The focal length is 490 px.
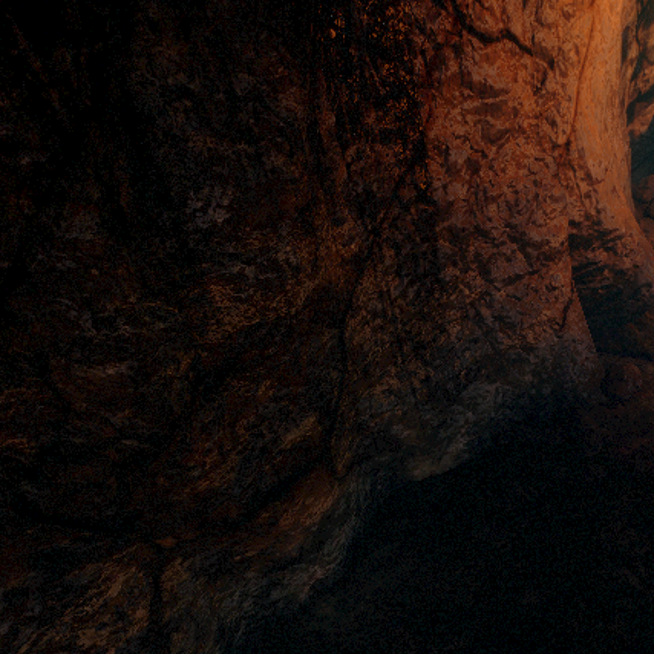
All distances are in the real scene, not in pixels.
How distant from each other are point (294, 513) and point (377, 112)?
8.56ft

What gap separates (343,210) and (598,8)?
3.29 metres

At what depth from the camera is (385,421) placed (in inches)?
158

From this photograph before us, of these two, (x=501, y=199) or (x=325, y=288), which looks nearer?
(x=325, y=288)

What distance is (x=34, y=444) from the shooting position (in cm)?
196

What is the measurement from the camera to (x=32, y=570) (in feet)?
7.20

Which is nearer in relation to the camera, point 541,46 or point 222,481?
point 222,481

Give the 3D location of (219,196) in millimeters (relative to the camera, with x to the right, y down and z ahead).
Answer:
(-453, -556, 2179)

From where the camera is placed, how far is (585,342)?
4614 mm

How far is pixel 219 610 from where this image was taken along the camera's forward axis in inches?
127

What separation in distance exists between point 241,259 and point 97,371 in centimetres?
79

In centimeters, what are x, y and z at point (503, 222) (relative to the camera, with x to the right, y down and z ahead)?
(148, -87, 405)

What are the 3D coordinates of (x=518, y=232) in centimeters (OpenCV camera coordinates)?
(165, -81, 416)

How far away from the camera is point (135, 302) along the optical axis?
6.19ft

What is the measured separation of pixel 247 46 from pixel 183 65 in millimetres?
256

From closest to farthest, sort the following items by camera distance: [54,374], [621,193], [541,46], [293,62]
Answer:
[54,374] < [293,62] < [541,46] < [621,193]

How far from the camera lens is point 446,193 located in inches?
139

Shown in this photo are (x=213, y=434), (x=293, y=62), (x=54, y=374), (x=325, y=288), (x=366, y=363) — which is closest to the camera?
(x=54, y=374)

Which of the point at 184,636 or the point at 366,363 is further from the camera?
the point at 366,363

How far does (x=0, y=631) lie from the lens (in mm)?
2171

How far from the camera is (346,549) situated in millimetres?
3832

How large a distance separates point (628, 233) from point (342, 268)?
382 cm

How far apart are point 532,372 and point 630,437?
38.9 inches
